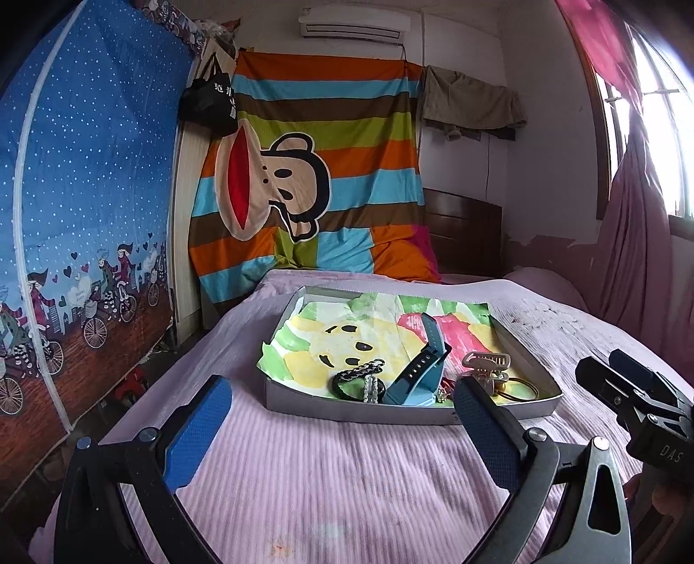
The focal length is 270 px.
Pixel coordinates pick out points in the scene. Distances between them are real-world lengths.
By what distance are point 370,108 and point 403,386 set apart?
1749 mm

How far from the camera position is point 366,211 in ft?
4.575

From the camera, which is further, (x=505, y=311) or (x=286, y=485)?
(x=505, y=311)

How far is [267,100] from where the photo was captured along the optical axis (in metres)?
1.240

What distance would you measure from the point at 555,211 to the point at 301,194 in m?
1.478

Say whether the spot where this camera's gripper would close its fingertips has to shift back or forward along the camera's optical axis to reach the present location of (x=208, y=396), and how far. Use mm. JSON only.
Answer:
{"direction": "back", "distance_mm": 41}

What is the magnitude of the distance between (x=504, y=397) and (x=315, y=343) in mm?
245

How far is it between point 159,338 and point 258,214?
74.2 centimetres

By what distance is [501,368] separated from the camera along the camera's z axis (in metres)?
0.260

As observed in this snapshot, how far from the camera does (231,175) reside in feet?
3.897

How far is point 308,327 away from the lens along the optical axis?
1.216ft

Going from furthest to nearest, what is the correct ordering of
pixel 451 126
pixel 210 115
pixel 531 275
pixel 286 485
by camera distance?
pixel 451 126
pixel 531 275
pixel 210 115
pixel 286 485

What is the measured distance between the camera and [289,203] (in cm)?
134.3

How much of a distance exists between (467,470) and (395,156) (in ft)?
5.284

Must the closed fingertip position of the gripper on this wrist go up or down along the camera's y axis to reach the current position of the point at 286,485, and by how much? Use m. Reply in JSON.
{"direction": "down", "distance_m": 0.089}

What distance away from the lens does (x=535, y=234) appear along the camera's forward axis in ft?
4.275

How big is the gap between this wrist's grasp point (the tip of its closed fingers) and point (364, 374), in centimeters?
16.0

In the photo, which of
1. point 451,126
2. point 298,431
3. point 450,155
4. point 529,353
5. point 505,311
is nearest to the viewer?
point 298,431

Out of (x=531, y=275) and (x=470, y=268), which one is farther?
(x=470, y=268)

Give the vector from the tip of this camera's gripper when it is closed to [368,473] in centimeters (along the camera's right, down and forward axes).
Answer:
(2.0, 9.7, 4.3)

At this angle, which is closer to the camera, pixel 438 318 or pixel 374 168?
pixel 438 318

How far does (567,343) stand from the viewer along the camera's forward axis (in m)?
0.358

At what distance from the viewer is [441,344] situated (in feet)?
0.722

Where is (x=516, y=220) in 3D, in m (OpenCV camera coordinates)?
(1.191, -0.565, 1.488)

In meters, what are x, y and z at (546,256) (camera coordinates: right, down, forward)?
(1.181, -0.267, 1.202)

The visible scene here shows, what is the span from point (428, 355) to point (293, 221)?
125.1cm

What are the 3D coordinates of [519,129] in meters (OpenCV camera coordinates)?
(1.283, -1.257, 1.310)
